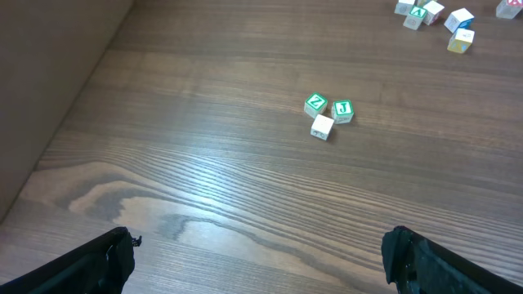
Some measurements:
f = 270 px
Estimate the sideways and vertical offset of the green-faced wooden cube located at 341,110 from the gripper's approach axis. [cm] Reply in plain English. Move the gripper 13.8 centimetres to the right and 7.4 centimetres down.
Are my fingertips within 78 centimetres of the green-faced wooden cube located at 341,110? Yep.
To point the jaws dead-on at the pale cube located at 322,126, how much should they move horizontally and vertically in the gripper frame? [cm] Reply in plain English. To line the gripper up with the pale cube located at 322,126 in its own frame, it should move 10.2 centimetres to the right and 9.5 centimetres down.
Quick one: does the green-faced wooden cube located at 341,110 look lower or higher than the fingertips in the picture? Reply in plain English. In the picture, the green-faced wooden cube located at 341,110 appears higher than the fingertips.
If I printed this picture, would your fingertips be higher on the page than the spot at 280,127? Nope.
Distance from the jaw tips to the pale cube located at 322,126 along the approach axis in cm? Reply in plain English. 35.4 centimetres along the approach axis.
